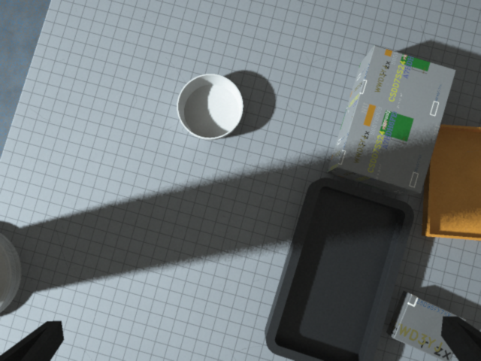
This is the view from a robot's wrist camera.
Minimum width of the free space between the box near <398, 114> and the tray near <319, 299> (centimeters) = 0.8
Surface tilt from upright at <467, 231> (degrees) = 90
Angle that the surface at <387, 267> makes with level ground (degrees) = 87
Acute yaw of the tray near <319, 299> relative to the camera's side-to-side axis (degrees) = 72
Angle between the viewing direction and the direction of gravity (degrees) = 5
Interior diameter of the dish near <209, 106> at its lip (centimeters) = 5.9
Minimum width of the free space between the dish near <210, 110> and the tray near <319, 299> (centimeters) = 8.7
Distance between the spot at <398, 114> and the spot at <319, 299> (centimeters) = 18.0
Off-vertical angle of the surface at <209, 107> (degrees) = 90
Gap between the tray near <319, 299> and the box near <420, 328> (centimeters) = 1.3
